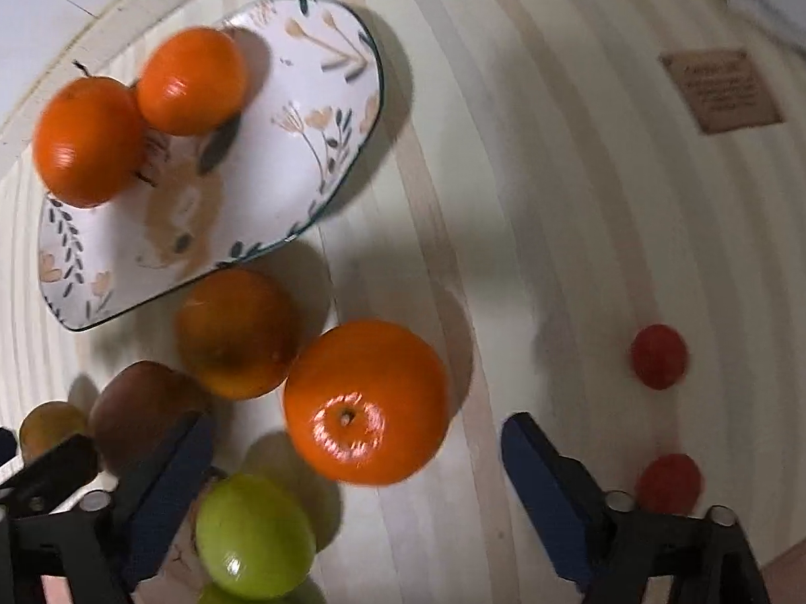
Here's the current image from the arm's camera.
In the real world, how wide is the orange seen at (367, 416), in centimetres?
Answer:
Something like 5.8 cm.
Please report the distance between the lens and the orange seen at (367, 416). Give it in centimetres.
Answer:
13.1 cm.
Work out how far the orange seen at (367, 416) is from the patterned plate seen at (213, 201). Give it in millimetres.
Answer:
It comes to 144 mm.
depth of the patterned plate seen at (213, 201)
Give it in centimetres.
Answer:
The camera is 20.7 cm from the patterned plate seen at (213, 201).
